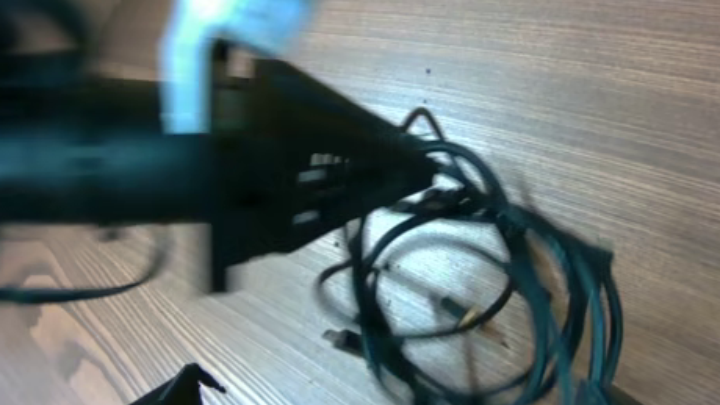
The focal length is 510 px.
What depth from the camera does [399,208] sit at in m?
0.417

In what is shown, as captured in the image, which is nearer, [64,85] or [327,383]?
[64,85]

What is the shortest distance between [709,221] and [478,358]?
0.171 meters

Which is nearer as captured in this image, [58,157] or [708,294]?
[58,157]

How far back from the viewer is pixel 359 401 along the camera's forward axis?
1.263 feet

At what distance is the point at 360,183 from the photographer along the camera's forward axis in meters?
0.221

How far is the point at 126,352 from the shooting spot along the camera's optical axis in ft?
1.816

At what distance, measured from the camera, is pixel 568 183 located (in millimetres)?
348

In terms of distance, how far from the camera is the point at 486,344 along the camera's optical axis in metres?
0.345

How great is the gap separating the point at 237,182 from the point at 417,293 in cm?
24.1

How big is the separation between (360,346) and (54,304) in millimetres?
464

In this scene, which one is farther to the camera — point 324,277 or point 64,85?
point 324,277

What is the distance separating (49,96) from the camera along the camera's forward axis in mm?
177

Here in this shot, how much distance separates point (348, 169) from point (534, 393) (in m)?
0.209

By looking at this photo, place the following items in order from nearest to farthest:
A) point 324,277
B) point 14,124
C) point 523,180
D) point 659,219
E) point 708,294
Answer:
point 14,124 < point 708,294 < point 659,219 < point 523,180 < point 324,277

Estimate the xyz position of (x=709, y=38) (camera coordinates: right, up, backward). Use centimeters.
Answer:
(23.5, 11.1, -32.6)

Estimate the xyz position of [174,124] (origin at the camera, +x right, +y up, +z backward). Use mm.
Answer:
(-64, 27, -181)

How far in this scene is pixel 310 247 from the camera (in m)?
0.457

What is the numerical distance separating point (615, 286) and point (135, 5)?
77.6 cm

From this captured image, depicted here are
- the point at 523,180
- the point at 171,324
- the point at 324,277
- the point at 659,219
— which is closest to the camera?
the point at 659,219

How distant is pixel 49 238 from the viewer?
0.716 meters

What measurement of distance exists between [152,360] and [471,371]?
1.127 ft

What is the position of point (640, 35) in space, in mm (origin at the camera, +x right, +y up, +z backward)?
(202, 120, -353)
